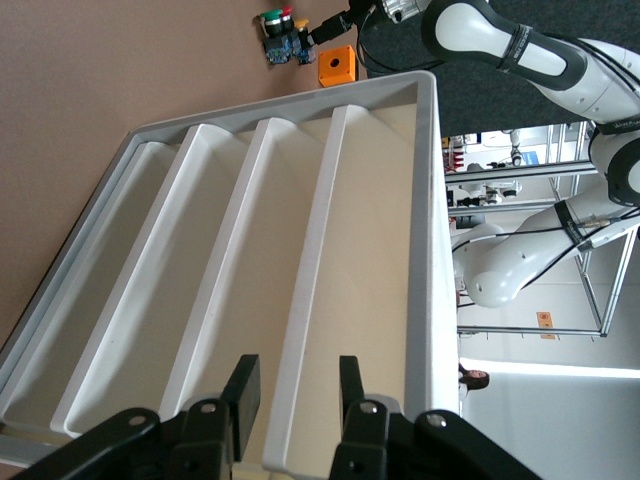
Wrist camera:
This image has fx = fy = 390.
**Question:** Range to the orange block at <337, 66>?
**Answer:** 849 mm

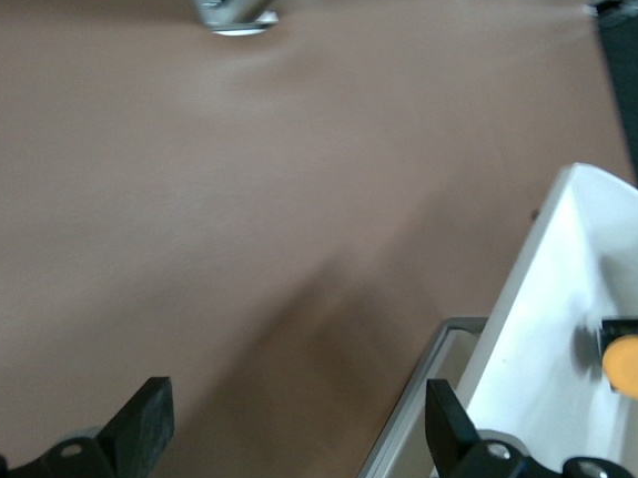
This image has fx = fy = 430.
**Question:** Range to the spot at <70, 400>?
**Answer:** 293 mm

